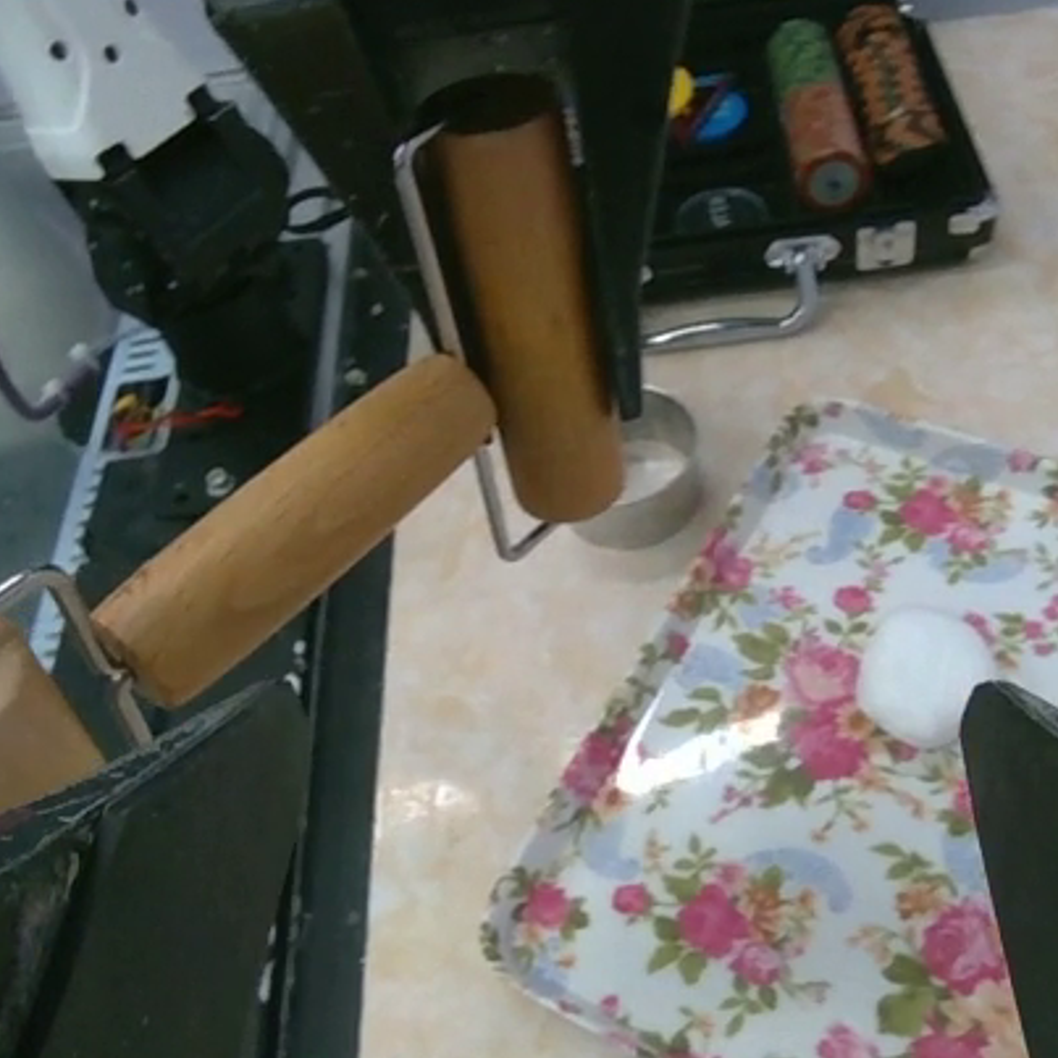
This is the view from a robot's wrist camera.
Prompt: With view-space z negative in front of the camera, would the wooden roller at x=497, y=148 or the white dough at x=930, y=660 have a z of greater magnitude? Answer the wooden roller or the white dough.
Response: The white dough

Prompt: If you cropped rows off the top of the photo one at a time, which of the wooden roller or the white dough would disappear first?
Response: The wooden roller

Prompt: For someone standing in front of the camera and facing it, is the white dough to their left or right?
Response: Left

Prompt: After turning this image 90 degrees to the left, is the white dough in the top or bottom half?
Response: Top

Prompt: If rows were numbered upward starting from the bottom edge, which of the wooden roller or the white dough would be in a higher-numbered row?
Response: The wooden roller

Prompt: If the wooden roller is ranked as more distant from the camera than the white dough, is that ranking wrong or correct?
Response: Wrong

